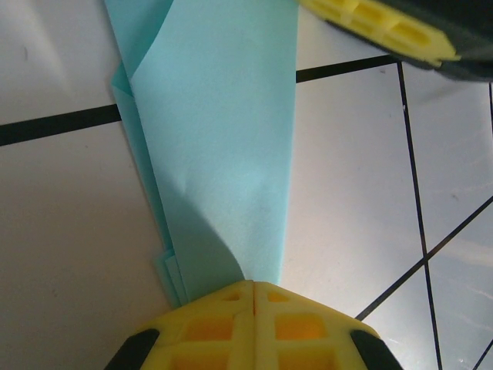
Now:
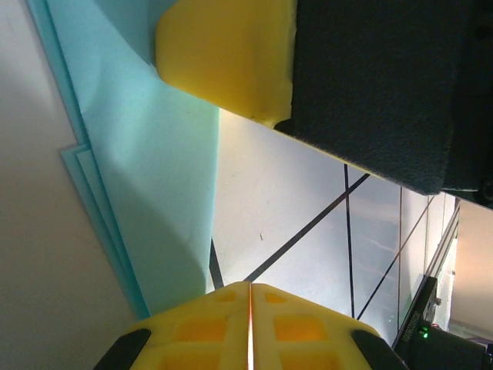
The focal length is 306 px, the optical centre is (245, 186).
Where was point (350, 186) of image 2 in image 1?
[429, 251]
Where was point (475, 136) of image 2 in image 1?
out of view
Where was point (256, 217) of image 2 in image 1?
[317, 296]
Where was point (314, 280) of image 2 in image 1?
hidden
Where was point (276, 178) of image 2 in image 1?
[338, 255]
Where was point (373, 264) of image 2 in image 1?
[468, 336]
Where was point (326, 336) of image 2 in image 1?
on the gripper
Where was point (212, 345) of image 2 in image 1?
on the gripper
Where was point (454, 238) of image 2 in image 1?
out of view
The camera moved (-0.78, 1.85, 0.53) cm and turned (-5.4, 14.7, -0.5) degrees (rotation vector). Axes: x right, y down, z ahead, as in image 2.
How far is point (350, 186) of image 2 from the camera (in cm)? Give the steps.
Match in image 1: (429, 251)
Lens distortion: small
With the camera's turn undone = (429, 251) rotated by (5.4, -14.7, 0.5) degrees = (332, 217)
Parallax in y = 217 - 186 = 31 px
Pixels from centre = 217 - 186 = 31 px
Depth = (focal length * move down - pixels from centre * move ahead) / parallax = (306 * 1.85 - 31 * 0.53) / 31 = (566.1 - 16.43) / 31 = 549.67 / 31 = 17.7 cm
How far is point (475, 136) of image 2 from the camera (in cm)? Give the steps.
Match in image 1: out of view, so can't triangulate
Depth by eye: about 6.3 cm
